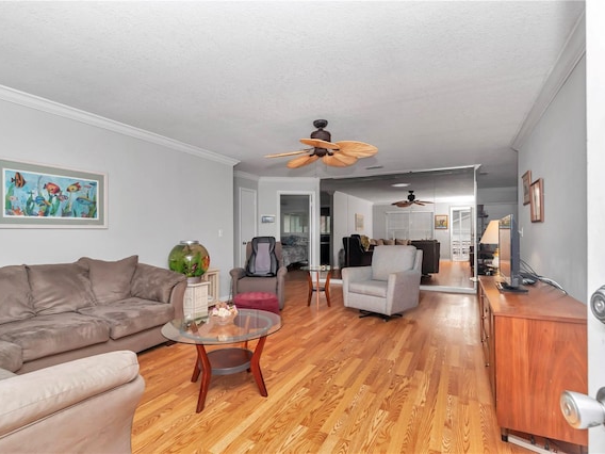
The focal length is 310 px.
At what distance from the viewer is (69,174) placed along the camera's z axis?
3.35m

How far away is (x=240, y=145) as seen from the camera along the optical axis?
4634 millimetres

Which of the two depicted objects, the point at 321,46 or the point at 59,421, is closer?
the point at 59,421

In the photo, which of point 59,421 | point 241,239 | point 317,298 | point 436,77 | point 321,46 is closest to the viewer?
point 59,421

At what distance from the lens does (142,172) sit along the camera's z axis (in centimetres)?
407

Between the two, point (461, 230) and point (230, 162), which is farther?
point (461, 230)

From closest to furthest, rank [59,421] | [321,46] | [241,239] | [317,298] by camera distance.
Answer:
[59,421], [321,46], [317,298], [241,239]

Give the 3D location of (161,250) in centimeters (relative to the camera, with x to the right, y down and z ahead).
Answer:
(-191, 32, 427)

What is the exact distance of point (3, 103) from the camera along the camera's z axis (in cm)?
292

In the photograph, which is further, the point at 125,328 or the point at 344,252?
the point at 344,252

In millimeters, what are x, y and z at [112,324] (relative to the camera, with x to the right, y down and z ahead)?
(-1646, 846, 2744)

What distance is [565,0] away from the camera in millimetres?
1674

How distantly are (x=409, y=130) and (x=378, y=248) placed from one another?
5.94ft

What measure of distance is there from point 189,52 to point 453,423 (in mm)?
3061

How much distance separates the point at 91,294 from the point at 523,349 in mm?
3633

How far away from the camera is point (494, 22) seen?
1.88 m

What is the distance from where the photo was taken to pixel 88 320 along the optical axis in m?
2.66

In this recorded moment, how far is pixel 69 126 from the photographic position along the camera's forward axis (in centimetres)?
338

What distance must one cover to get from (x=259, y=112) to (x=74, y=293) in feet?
8.37

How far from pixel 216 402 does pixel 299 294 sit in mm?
3696

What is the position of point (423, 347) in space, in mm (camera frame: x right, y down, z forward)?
(1244, 1240, 3163)

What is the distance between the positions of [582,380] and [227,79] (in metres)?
3.09

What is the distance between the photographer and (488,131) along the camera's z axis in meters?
3.94
